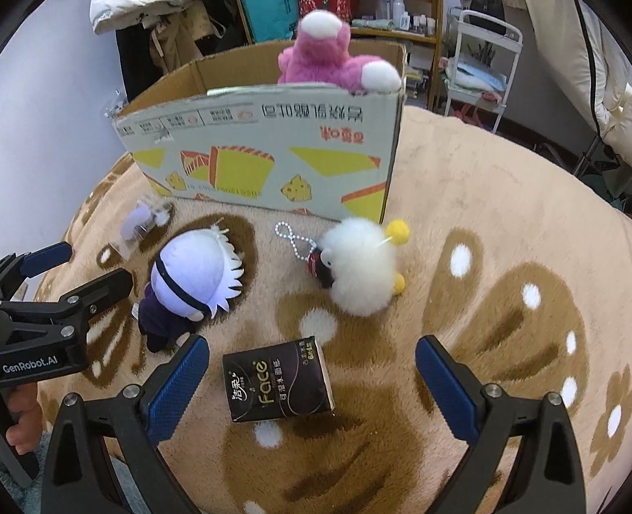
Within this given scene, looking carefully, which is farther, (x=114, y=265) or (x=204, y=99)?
(x=114, y=265)

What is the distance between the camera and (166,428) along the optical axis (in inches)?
2.27

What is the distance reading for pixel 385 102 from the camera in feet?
0.337

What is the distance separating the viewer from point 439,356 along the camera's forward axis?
0.282 ft

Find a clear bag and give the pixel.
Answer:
(139, 221)

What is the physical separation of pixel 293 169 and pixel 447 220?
0.434ft

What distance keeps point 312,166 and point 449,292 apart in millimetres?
130

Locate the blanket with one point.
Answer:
(497,197)

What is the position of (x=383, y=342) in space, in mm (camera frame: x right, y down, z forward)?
(45, 56, 156)

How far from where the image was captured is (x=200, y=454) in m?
0.129

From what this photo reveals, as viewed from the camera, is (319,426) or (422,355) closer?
(422,355)

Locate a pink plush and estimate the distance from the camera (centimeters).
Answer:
(330, 54), 9.7 centimeters

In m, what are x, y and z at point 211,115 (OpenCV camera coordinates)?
(-0.064, -0.089, 0.131)

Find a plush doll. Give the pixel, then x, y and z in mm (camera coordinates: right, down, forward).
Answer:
[190,280], at (-82, 15, 152)

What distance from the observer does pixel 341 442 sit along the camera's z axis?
0.424 feet

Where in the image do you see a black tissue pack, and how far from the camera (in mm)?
[279,379], 134 mm

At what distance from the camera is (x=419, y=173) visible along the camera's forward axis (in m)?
0.223

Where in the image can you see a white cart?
(482, 62)

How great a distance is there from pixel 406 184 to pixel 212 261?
17.7 centimetres

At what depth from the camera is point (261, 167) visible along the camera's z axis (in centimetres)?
16.7

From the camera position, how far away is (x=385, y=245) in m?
0.145

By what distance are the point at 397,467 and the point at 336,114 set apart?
21.4cm

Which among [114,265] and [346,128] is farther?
[114,265]
